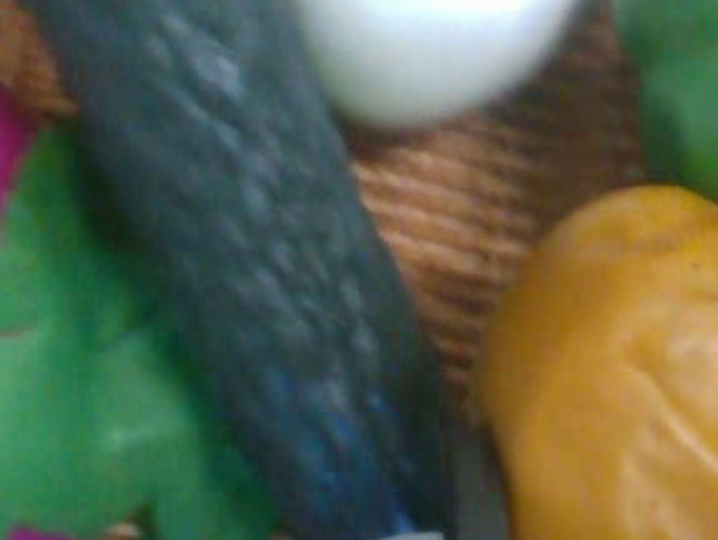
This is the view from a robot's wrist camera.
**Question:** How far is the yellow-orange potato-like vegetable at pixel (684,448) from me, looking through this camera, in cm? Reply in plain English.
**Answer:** Looking through the camera, the yellow-orange potato-like vegetable at pixel (684,448) is about 15.8 cm away.

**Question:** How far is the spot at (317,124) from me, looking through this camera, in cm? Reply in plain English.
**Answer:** Looking through the camera, the spot at (317,124) is about 21.1 cm away.

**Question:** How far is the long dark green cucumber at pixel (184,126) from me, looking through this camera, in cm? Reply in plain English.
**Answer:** Looking through the camera, the long dark green cucumber at pixel (184,126) is about 19.8 cm away.

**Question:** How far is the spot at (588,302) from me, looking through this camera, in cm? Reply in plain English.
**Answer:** Looking through the camera, the spot at (588,302) is about 17.3 cm away.

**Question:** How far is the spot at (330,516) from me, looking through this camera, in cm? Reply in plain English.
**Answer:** Looking through the camera, the spot at (330,516) is about 21.2 cm away.

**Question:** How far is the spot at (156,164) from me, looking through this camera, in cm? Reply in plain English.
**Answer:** Looking through the camera, the spot at (156,164) is about 20.1 cm away.

